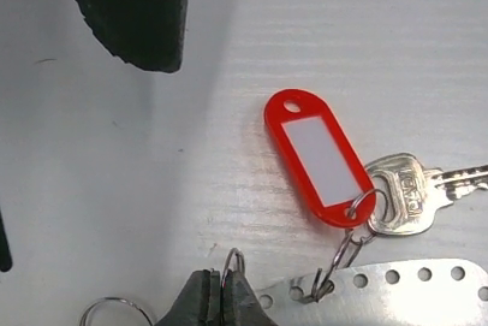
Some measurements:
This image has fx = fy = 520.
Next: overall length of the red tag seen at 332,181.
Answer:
4.8cm.
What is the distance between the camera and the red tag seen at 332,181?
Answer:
15.5cm.
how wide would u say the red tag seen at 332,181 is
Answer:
2.0cm.
